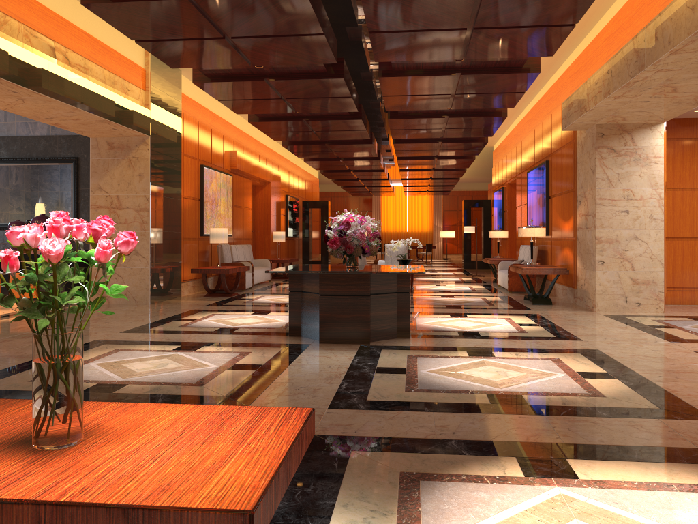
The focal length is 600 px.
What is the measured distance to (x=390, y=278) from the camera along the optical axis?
21.0 feet

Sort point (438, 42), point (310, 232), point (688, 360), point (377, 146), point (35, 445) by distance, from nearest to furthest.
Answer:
1. point (35, 445)
2. point (688, 360)
3. point (438, 42)
4. point (377, 146)
5. point (310, 232)

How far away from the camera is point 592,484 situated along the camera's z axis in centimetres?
260

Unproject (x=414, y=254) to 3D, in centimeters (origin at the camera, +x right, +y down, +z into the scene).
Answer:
(361, 94, 3351)

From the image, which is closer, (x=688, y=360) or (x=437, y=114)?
(x=688, y=360)

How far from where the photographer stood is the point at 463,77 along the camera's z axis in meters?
8.29

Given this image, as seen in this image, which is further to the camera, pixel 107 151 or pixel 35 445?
pixel 107 151

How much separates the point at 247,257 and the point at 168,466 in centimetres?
1316

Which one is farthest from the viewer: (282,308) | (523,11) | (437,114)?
(437,114)

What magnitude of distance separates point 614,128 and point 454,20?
12.7 ft

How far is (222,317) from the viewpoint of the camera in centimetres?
819

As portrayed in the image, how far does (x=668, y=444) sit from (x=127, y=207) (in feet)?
28.6

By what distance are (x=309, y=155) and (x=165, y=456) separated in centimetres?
1472

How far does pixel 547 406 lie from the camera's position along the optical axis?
3831mm

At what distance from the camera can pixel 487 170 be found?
27.4 meters

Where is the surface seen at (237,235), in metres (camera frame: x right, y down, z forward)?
(-2.74, -0.07, 14.86)

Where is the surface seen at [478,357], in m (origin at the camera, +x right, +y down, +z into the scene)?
(1.17, 1.07, 5.43)

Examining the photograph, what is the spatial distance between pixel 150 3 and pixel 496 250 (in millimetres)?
15141

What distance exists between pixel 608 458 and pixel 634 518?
65 centimetres

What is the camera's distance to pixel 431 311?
8891 mm

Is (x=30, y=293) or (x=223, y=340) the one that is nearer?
(x=30, y=293)

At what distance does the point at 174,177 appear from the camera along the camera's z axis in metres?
10.8

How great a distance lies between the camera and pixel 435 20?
242 inches
